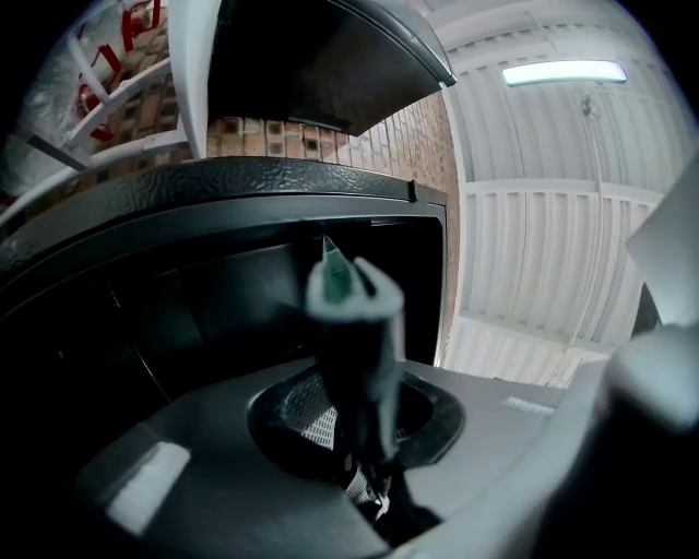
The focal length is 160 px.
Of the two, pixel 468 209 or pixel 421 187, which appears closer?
pixel 421 187

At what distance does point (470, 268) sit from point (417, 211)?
81.75 inches

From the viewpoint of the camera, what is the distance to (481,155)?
4.123 feet

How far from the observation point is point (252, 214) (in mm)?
66

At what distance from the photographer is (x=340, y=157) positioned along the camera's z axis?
19.71 inches

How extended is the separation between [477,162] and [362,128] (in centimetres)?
174.2

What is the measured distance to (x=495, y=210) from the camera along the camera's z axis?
1.352 meters

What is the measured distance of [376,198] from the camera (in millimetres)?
113

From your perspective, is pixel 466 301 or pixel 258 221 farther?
pixel 466 301

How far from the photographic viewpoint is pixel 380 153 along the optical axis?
0.609 metres

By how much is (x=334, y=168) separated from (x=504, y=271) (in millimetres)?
2151

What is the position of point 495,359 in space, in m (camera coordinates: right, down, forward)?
(1.919, 1.142, 1.641)

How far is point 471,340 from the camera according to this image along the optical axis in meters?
1.882

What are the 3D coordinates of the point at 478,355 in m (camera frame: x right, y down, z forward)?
(1.768, 1.126, 1.820)

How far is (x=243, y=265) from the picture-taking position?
31.5 cm

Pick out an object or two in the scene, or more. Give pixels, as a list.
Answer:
- glass shelf (330, 271)

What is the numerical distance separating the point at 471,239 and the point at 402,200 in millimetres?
2047

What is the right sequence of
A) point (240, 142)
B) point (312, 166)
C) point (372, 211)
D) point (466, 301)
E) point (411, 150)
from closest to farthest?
point (312, 166)
point (372, 211)
point (240, 142)
point (411, 150)
point (466, 301)
